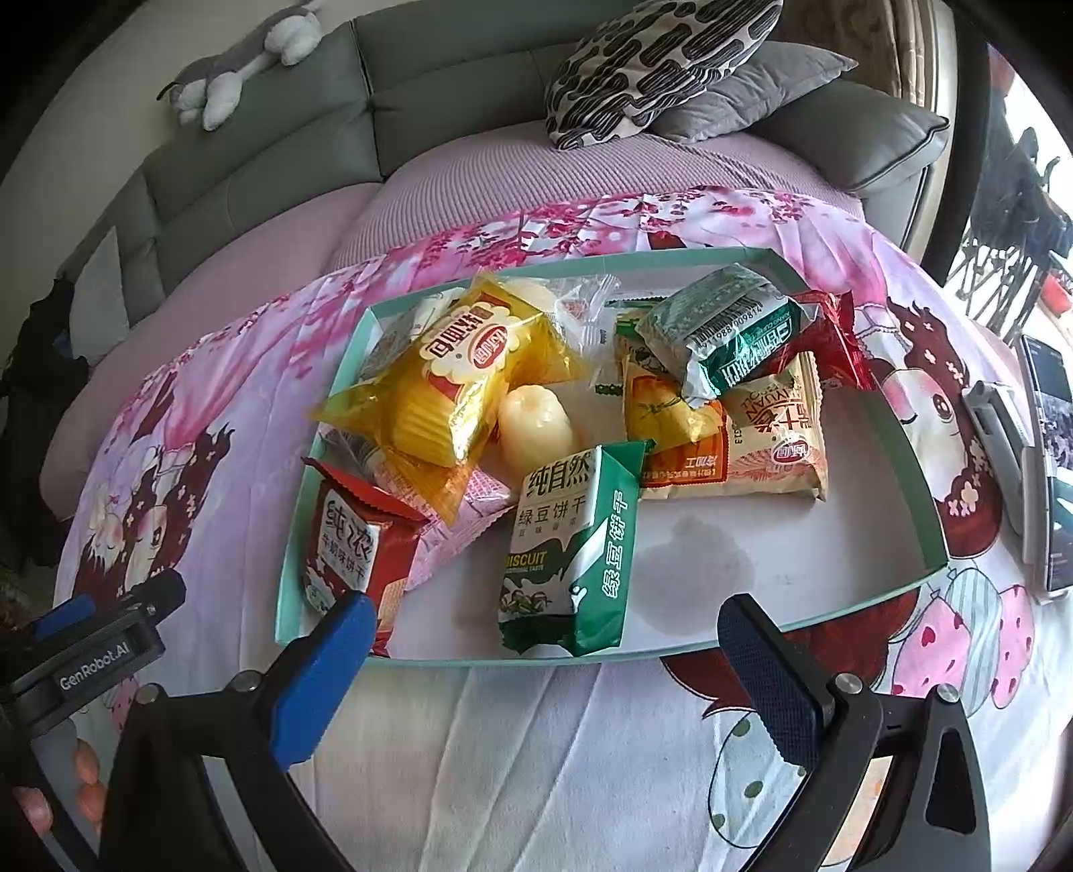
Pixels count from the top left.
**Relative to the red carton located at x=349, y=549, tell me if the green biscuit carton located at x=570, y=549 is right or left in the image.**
Right.

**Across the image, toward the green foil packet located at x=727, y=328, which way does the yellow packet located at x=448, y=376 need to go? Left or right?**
Right.

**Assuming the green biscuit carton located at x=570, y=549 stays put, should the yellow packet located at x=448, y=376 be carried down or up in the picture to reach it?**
Down.

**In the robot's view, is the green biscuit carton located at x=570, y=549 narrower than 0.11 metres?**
Yep.

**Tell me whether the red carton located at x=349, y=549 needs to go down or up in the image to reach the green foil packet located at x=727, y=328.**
Up.

